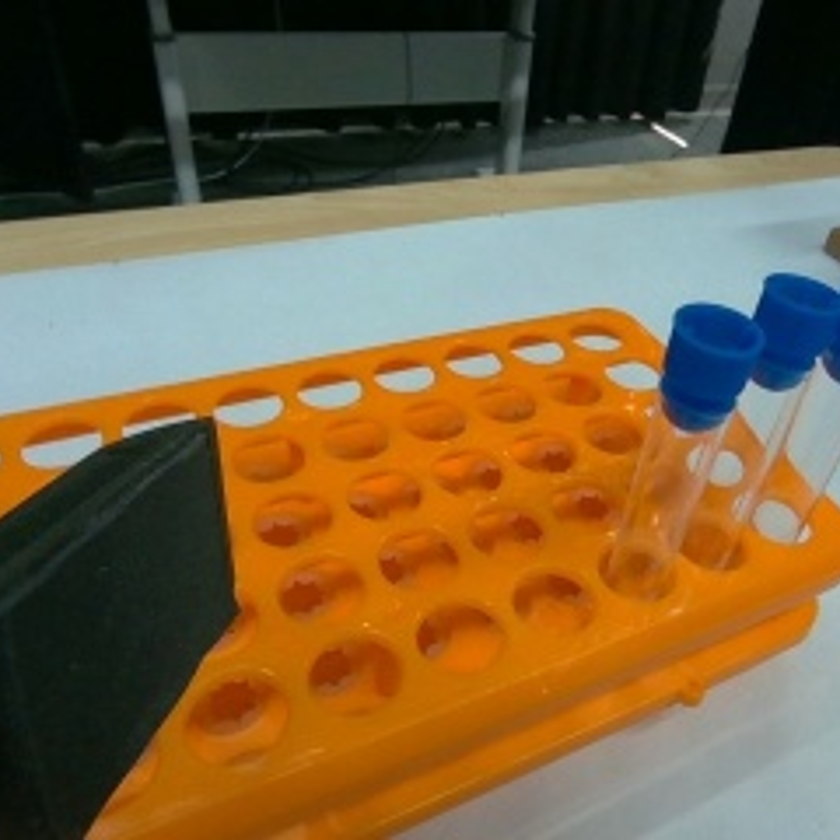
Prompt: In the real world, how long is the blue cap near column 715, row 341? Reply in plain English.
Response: The length of the blue cap near column 715, row 341 is about 0.022 meters.

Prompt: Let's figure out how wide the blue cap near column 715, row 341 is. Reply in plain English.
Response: The blue cap near column 715, row 341 is approximately 0.014 meters in width.

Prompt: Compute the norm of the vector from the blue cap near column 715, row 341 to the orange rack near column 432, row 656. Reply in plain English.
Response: A straight line from the blue cap near column 715, row 341 to the orange rack near column 432, row 656 would be 0.088 meters long.

